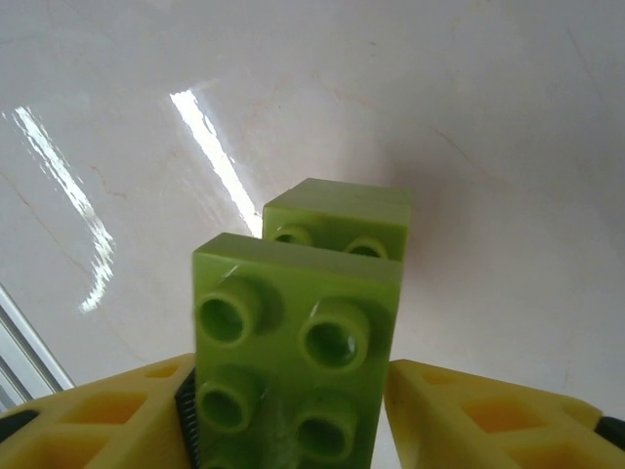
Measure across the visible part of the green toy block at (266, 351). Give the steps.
True span ≈ 3.3 cm
Endpoints: (196, 351), (389, 351)
Span in pixels = 389 - 196 = 193 px
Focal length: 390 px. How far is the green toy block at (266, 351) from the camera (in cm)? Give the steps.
Depth = focal length · true span / span in pixels = 390 · 3.3 / 193 = 6.7 cm
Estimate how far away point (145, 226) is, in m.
0.186
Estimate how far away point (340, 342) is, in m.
0.064
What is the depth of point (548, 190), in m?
0.138
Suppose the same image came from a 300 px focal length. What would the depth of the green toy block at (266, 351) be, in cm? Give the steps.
Depth = focal length · true span / span in pixels = 300 · 3.3 / 193 = 5.1 cm
